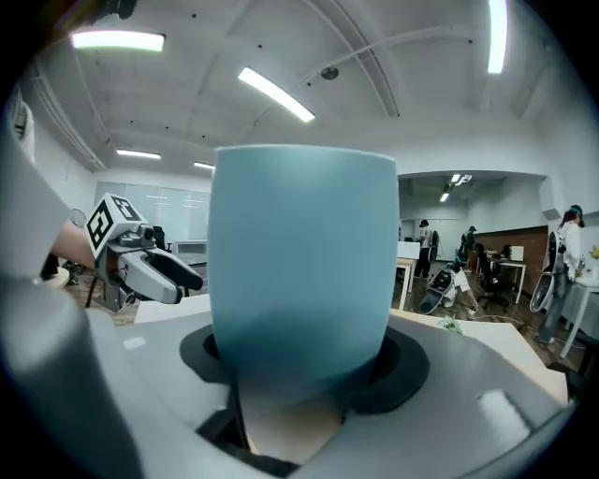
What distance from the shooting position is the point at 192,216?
3.911 meters

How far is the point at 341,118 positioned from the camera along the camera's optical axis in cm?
246.3

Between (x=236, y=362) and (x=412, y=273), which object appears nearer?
(x=236, y=362)

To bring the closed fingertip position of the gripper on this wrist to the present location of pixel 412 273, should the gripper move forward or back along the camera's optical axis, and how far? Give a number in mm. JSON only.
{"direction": "forward", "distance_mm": 2176}

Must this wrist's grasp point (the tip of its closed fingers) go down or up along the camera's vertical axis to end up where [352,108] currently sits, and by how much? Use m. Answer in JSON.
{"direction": "up", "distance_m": 2.608}

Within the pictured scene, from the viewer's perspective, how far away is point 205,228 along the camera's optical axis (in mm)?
4243

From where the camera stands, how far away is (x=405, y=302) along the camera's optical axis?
1.931 m

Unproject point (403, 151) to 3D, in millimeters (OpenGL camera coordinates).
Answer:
(1737, 1474, -1898)

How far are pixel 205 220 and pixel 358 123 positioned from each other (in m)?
5.172

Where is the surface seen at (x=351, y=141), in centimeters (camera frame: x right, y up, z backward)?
(101.5, 198.0, -253.2)

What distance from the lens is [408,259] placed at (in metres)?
1.754

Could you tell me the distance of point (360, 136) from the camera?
2388 millimetres

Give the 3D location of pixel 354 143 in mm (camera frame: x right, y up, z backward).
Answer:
(1059, 1914, -2499)

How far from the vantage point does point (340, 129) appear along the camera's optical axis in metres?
2.658

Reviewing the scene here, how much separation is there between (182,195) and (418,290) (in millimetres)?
6793

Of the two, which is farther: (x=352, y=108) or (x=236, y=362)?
(x=352, y=108)

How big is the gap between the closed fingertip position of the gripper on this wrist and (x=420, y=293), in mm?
3277

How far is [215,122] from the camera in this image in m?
2.549

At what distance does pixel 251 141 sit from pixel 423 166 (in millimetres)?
4189

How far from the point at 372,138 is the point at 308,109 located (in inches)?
55.63

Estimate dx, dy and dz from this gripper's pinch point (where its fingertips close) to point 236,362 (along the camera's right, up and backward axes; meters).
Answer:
(-0.028, -0.013, 0.051)

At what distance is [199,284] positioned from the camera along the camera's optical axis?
0.663 ft

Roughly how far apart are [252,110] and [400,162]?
10.340 ft

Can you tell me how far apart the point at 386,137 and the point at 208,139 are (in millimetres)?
4500
